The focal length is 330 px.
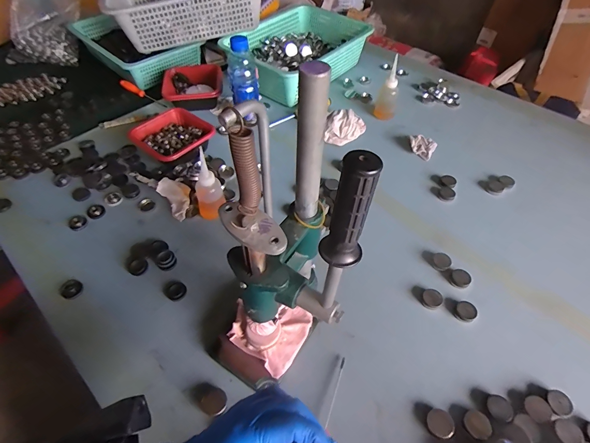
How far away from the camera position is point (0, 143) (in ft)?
2.673

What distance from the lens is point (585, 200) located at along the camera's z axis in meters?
0.717

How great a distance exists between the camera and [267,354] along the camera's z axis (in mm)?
471

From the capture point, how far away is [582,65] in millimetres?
1594

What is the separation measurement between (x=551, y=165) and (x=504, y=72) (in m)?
1.217

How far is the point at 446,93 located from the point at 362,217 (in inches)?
35.42

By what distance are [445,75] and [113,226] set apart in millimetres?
1035

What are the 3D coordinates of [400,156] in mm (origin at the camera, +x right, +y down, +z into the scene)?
(253, -155, 788)

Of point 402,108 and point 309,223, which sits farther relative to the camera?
point 402,108

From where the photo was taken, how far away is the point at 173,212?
66.8 centimetres

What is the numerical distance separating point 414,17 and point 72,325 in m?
2.515

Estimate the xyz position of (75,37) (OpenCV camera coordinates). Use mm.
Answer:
(-693, -582, 1042)

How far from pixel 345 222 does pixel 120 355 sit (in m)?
0.451

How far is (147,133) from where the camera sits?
0.779 m

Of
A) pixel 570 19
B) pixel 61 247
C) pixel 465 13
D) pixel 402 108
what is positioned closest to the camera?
pixel 61 247

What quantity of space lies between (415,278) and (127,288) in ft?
1.665

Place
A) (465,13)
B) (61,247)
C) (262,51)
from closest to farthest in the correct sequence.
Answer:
(61,247), (262,51), (465,13)

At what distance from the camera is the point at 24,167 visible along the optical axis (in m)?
0.767

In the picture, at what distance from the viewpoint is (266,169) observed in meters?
0.276

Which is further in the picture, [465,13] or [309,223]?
[465,13]

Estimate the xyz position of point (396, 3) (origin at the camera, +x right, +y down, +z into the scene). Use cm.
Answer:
(67.2, -144.1, 217.7)

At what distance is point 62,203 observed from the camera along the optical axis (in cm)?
69.8

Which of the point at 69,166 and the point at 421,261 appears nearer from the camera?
the point at 421,261
